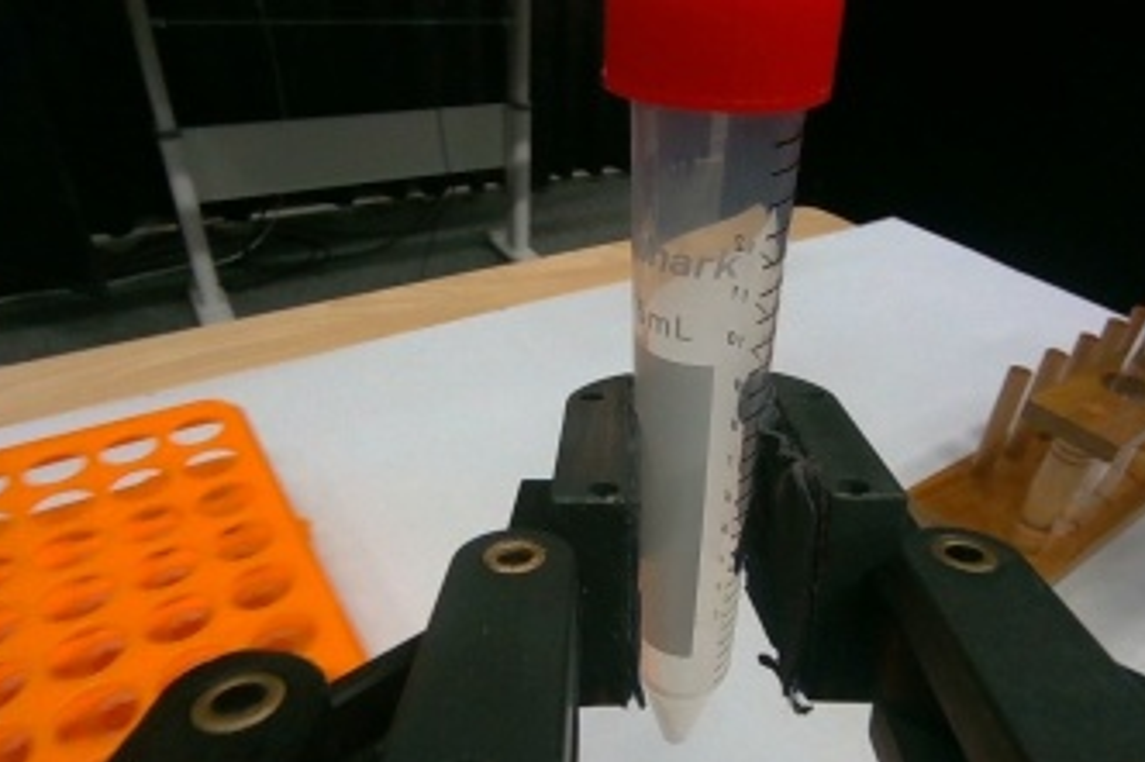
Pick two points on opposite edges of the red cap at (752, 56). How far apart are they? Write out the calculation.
Physical size ≈ 1.9 cm
Edges: (608, 56), (836, 56)
Size in the image = 836 - 608 = 228 px
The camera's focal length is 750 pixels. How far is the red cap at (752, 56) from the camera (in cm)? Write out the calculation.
Distance = focal length · physical size / size in the image = 750 · 1.9 / 228 = 6.2 cm
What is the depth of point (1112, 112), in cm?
94.9
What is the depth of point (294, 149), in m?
1.618
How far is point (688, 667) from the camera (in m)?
0.103
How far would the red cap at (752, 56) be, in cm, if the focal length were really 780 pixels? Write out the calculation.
Distance = focal length · physical size / size in the image = 780 · 1.9 / 228 = 6.5 cm
